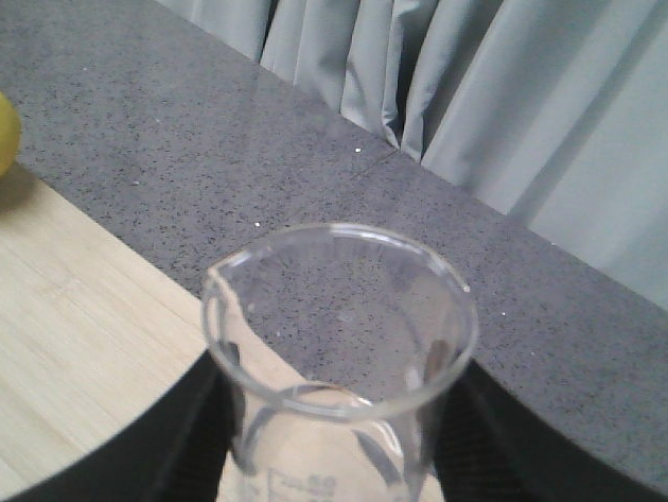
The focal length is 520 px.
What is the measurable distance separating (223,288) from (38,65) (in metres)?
0.483

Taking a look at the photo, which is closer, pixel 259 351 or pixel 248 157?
pixel 259 351

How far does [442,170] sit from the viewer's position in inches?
21.48

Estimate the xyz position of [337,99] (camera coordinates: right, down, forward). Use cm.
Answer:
(0.4, -17.3, 59.0)

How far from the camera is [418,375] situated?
0.330 feet

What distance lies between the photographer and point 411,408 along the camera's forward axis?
6.5 centimetres

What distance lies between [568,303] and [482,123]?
7.39 inches

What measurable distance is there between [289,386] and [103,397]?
0.170 m

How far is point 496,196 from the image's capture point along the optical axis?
1.787ft

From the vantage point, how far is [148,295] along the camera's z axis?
289 mm

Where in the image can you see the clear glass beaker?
[340, 345]

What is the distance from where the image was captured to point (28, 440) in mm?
218

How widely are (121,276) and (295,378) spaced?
8.54 inches

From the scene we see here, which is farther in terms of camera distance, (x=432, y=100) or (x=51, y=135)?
(x=432, y=100)

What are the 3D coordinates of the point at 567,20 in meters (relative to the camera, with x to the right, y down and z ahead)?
(0.201, -0.198, 0.445)

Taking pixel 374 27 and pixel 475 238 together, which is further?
pixel 374 27

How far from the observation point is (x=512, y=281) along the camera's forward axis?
0.443 m

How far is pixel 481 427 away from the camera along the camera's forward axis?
0.085 meters
